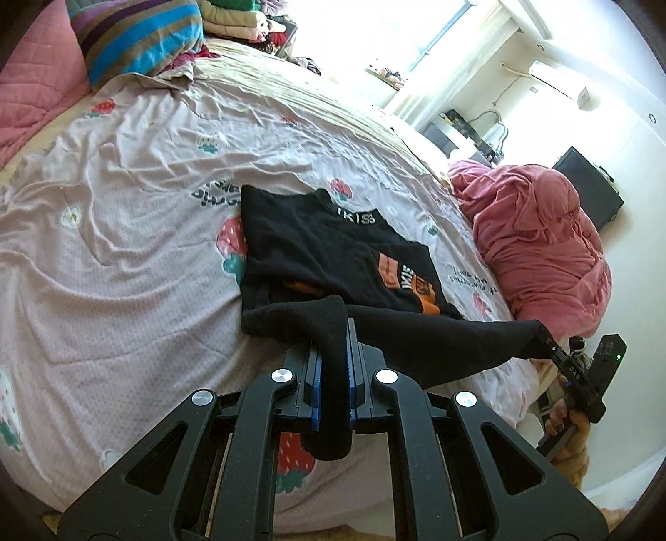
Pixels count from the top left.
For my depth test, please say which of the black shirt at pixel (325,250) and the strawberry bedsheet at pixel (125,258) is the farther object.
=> The black shirt is farther.
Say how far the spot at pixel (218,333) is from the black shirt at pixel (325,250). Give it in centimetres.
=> They're about 18.9 centimetres apart.
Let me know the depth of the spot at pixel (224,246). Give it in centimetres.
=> Approximately 28.2 centimetres.
